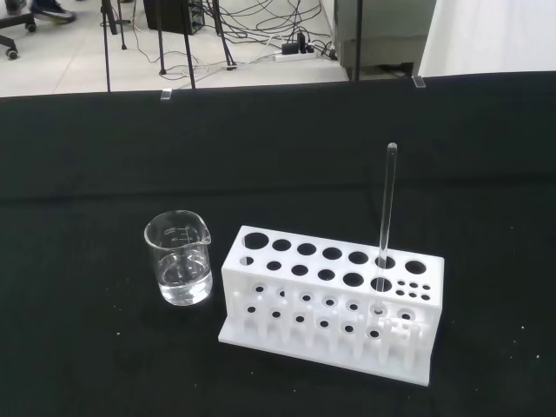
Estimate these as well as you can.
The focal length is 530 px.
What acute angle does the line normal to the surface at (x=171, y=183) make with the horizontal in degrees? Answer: 90 deg
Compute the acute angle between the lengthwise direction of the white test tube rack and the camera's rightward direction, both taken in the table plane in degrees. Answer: 16 deg
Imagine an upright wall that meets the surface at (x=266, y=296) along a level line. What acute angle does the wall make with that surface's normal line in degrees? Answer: 73 deg
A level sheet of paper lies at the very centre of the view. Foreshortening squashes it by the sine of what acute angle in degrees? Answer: 41 deg
